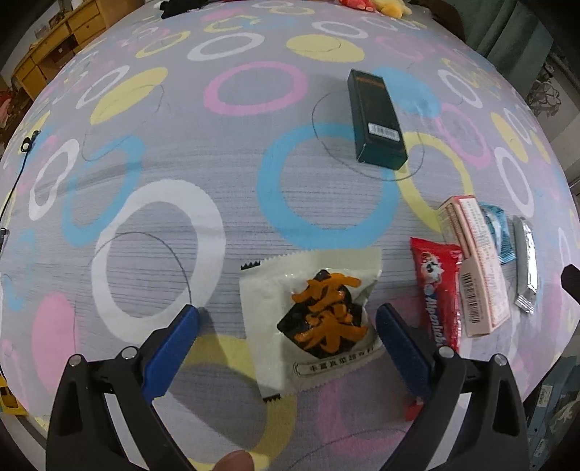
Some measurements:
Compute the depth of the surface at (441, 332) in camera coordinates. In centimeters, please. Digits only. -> 9.5
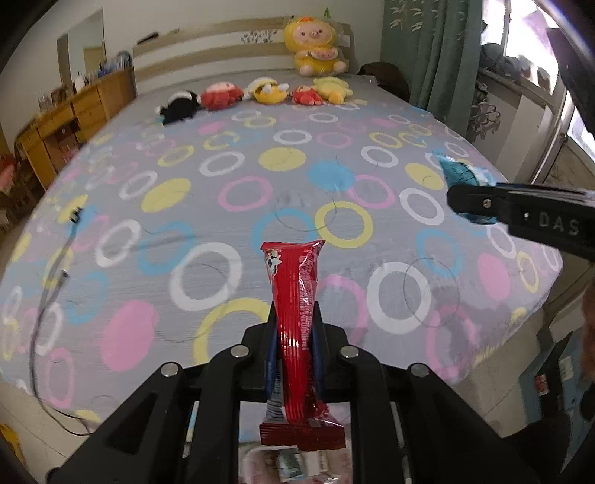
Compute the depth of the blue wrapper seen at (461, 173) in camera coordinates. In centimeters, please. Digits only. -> 11.5
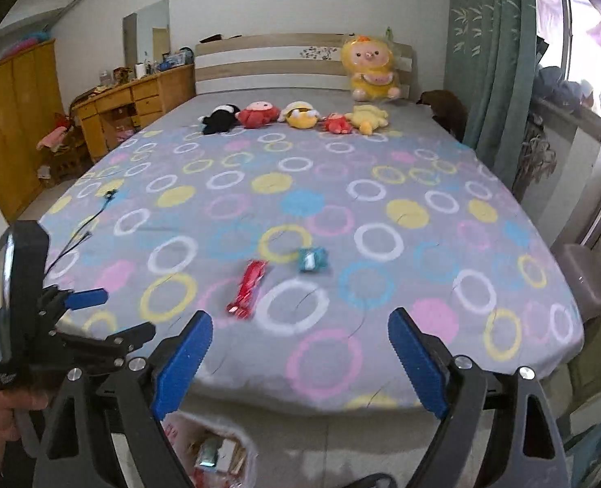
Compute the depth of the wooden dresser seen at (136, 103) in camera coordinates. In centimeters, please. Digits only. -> 144.8
